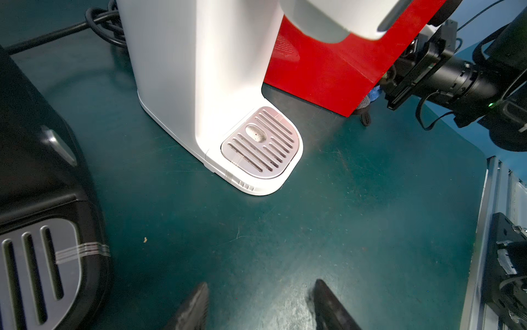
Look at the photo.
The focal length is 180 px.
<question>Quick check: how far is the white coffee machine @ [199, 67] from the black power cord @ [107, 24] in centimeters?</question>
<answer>roughly 16.7 centimeters</answer>
